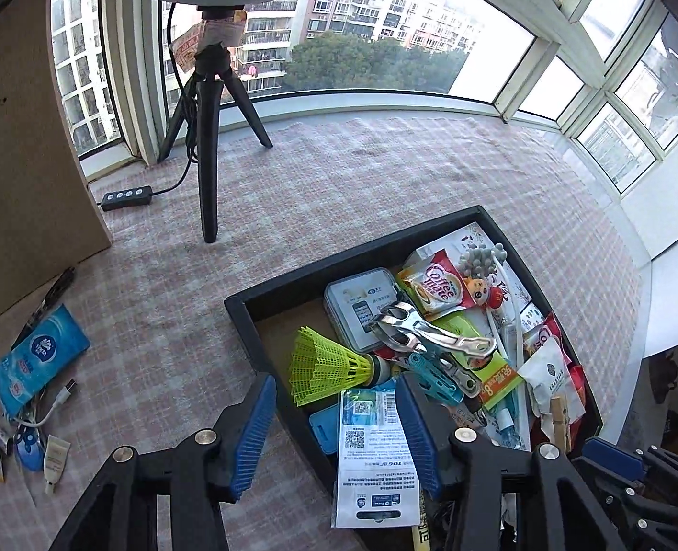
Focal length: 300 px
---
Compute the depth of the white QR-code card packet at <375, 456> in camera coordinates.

16.8 centimetres

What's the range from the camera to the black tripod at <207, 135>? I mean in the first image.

22.2 centimetres

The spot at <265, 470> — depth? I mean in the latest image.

19.1 centimetres

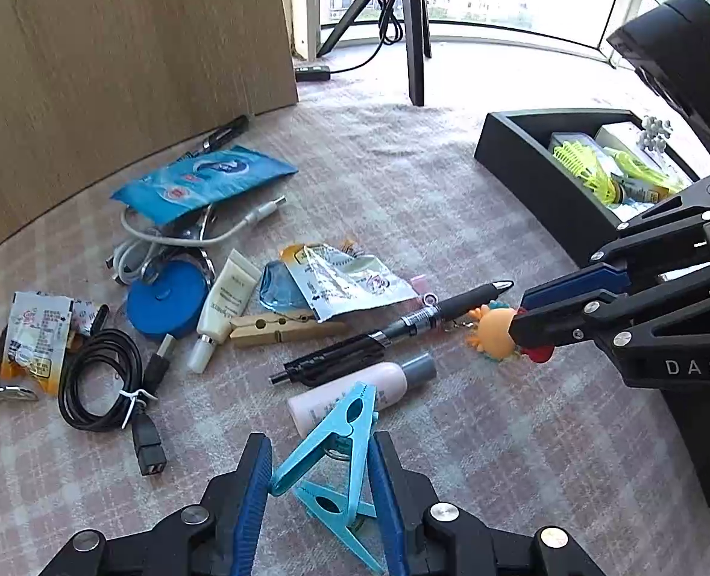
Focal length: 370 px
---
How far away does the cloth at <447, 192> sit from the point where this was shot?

26.3 centimetres

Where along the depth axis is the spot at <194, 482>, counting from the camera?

14.3 centimetres

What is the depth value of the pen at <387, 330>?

18.2 centimetres

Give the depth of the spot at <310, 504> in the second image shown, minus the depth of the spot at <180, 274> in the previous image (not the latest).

-12.0 centimetres

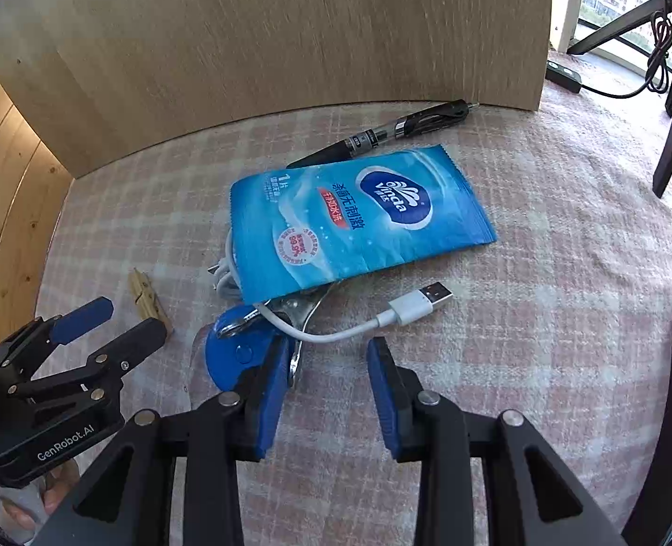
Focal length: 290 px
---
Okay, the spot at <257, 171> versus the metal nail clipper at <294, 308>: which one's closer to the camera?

the metal nail clipper at <294, 308>

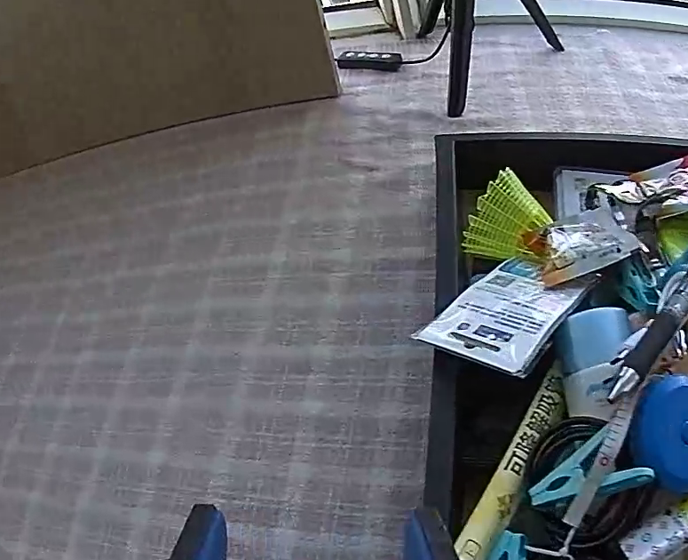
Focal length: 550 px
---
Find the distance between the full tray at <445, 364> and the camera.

26.0 centimetres

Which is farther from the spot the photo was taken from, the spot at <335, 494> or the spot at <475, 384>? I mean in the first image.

the spot at <475, 384>

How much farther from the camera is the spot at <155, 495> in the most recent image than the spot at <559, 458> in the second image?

13.8 centimetres

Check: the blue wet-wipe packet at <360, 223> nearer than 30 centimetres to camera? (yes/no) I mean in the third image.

yes

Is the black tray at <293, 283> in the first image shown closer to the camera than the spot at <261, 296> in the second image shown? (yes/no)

no

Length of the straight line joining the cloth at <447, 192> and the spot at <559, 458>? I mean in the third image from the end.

19.3 centimetres

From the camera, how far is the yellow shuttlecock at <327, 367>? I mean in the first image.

19.3 centimetres

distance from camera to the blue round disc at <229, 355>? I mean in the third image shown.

13.1 centimetres

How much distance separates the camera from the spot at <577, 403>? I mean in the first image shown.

20.2 centimetres

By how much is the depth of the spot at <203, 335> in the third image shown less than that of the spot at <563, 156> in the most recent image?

20.5 centimetres

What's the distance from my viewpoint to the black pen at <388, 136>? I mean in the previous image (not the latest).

15.3 centimetres

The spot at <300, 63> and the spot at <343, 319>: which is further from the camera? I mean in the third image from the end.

the spot at <300, 63>

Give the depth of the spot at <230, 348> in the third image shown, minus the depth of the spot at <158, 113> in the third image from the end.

-12.4 centimetres

